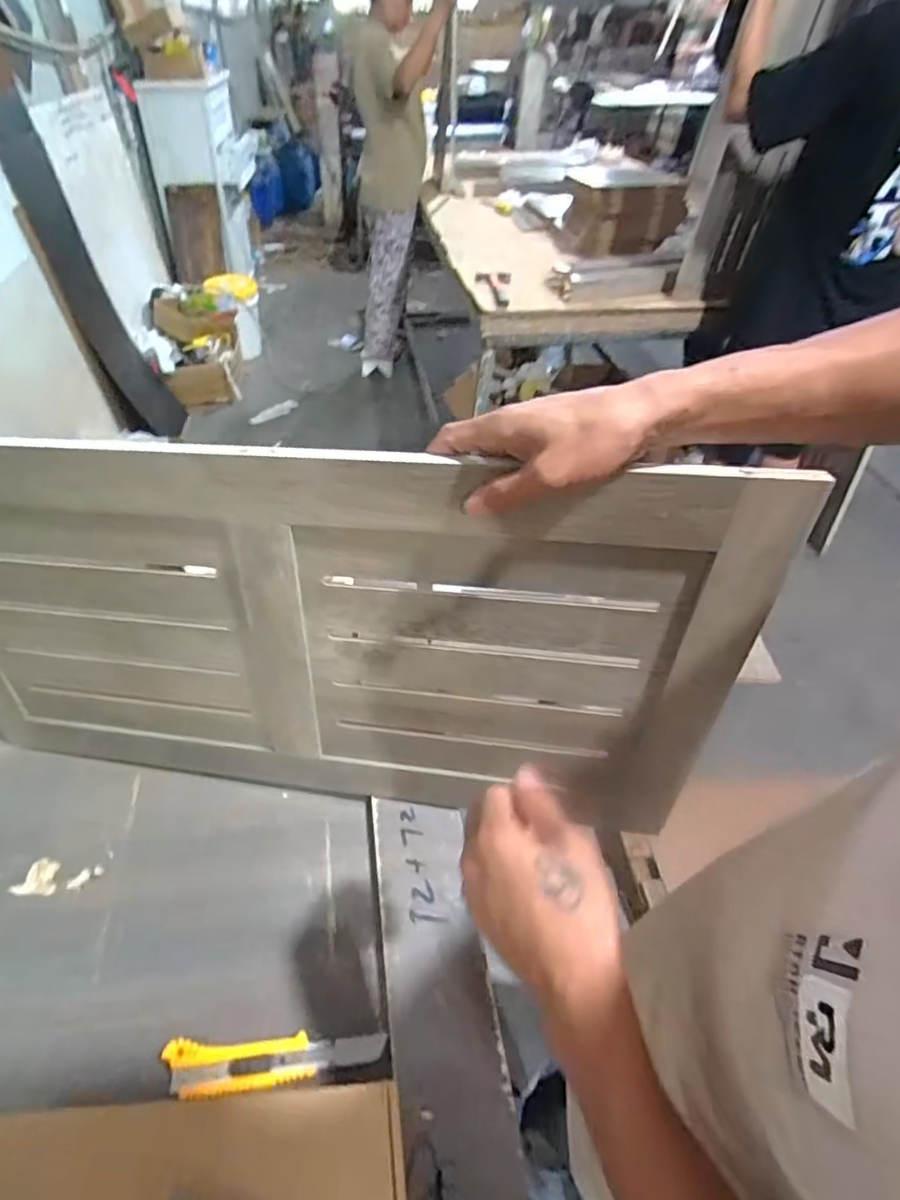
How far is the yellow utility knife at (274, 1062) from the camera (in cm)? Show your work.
Edge pixels: (162, 1065), (384, 1055)
Actual span parallel to the image plane ≈ 19.0 cm
Apparent span = √((384 − 162)² + (1065 − 1055)²) = 222 px
Focal length ≈ 550 px
Distance = focal length × actual span / apparent span = 550 × 19.0 / 222 = 47.1 cm
